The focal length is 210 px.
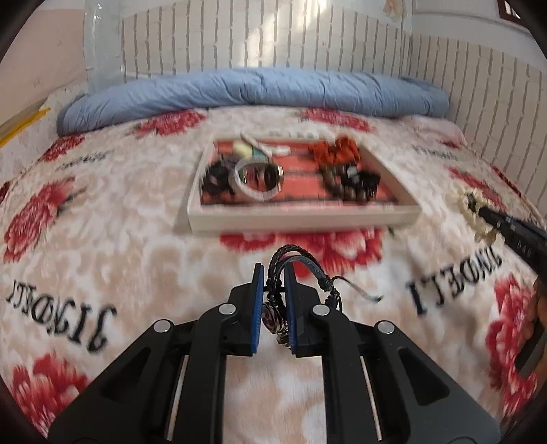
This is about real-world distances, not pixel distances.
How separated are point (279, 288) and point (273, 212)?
0.124 m

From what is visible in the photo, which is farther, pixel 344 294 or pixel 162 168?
pixel 162 168

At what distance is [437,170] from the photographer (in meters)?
0.445

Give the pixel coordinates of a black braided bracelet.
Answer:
(292,257)

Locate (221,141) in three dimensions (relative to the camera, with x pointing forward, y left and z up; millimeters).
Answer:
(396, 105, 153)

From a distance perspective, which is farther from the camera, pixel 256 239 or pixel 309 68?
pixel 309 68

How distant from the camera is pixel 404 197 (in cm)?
30.5

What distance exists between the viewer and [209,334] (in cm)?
6.0

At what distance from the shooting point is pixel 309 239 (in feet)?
0.820

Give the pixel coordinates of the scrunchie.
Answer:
(475, 215)

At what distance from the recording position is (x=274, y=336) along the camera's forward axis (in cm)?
16.0

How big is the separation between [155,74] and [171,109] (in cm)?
52.9

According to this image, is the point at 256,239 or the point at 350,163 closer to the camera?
the point at 256,239

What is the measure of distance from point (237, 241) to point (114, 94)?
3.003ft

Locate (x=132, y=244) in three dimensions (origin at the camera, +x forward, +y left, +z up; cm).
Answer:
(21.7, 17.4, -3.4)

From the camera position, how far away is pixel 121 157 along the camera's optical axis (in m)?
0.396

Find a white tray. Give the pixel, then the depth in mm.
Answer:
(308, 219), 242 mm

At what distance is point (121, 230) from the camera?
23.1cm

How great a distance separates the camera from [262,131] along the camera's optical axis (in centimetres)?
50.7

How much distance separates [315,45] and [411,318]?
1.317 metres

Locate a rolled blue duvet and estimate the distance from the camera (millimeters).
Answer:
[256, 89], 690 millimeters
